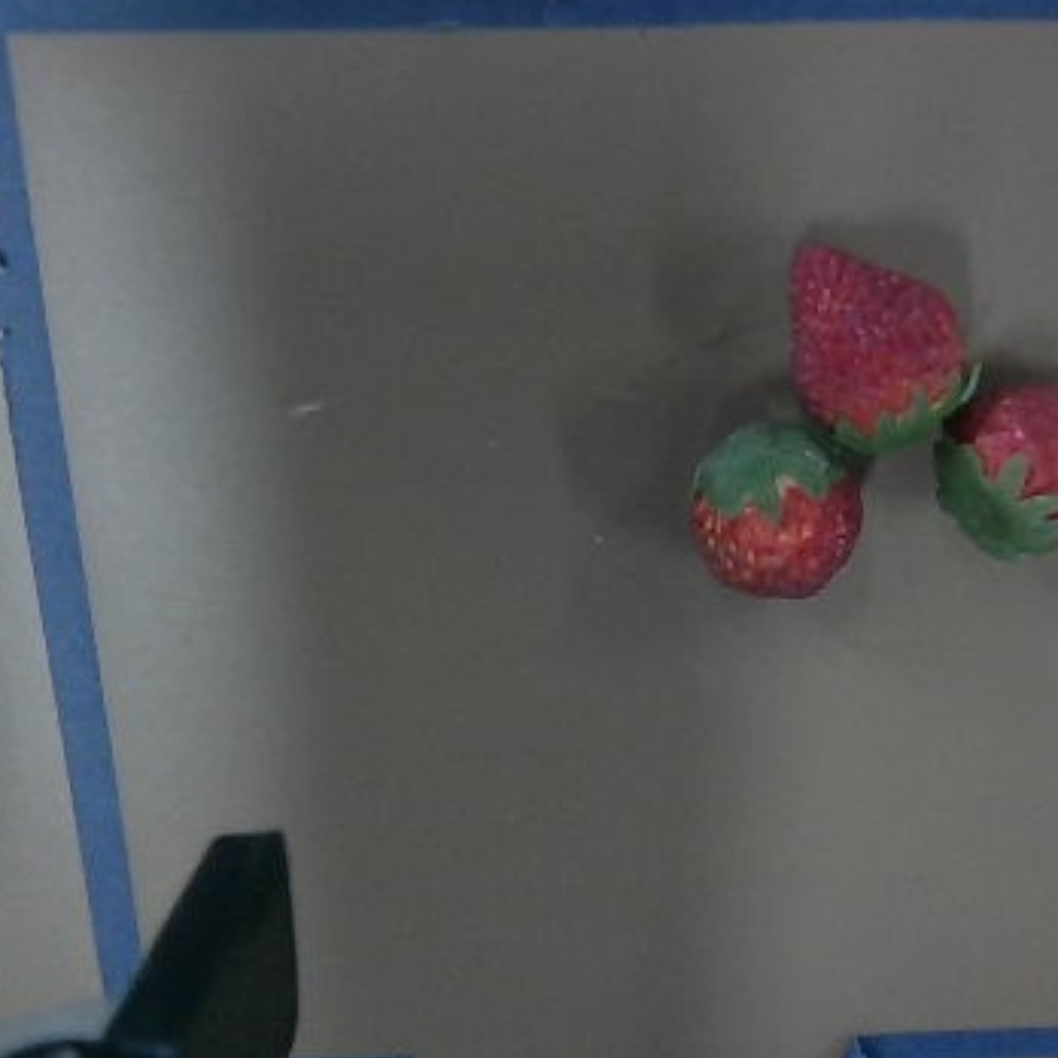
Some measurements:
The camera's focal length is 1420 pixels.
Would tapping the strawberry @ 779,503 from the right move it closer to the middle of the image?
Answer: yes
Gust hitting the strawberry @ 779,503 on its outward-facing side: would it move right or left in the photo?
Answer: left
